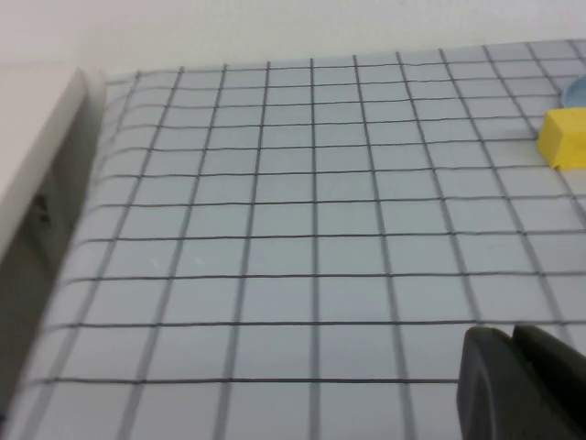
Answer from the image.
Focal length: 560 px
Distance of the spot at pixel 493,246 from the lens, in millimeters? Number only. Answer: 383
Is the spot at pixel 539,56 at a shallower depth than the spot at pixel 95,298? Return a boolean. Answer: false
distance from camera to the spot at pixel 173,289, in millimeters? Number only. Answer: 359
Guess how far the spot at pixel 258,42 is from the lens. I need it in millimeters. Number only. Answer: 622
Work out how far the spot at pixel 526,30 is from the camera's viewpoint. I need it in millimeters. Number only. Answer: 635
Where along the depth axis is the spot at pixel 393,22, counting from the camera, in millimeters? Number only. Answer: 618
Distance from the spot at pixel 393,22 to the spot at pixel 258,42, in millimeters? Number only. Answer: 150
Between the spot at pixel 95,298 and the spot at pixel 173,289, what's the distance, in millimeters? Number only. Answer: 48
